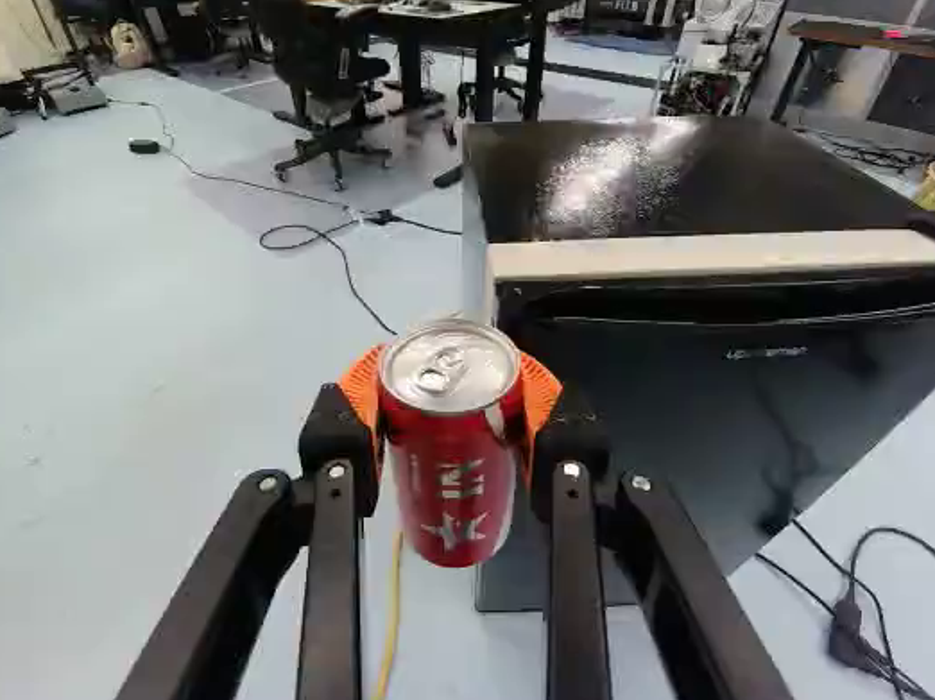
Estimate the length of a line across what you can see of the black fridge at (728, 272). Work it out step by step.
Actual size: about 53.0 cm
Opposite edges: (585, 122), (883, 436)
Size in pixels = sqrt((883 - 585)^2 + (436 - 122)^2) = 433 px
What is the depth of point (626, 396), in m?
0.405
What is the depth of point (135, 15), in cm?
431.5
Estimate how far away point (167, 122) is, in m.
3.127
